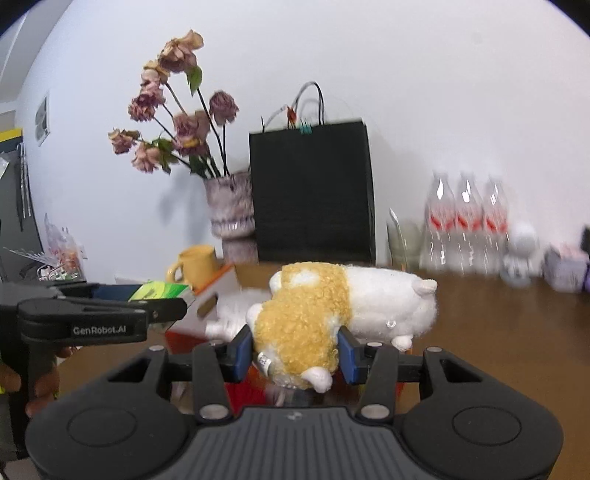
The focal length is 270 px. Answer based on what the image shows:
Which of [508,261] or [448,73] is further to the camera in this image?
[508,261]

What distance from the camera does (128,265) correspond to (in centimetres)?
110.8

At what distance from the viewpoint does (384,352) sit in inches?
3.47

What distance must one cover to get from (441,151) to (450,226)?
0.539 ft

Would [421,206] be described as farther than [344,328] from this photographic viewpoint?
Yes

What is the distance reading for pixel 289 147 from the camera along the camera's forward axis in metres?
0.519

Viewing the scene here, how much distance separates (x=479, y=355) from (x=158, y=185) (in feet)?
3.293

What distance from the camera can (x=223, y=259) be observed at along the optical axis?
2.370 ft

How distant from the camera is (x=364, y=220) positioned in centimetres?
50.8

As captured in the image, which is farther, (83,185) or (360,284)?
(83,185)

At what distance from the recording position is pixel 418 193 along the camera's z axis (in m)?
0.551

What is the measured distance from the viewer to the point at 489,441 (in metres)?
0.038

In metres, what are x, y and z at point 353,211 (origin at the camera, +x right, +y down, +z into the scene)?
(0.109, -0.104, 0.509)

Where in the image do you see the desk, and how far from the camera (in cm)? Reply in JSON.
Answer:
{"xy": [497, 314], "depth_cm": 38.7}

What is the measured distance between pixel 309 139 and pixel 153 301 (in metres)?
0.443

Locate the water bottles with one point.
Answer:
[467, 225]

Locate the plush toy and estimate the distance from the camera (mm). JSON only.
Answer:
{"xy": [332, 314], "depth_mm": 133}

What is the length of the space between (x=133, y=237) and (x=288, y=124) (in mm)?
849

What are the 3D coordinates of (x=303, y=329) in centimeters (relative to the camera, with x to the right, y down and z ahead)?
(0.3, 2.9, 12.3)

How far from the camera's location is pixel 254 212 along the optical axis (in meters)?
0.594
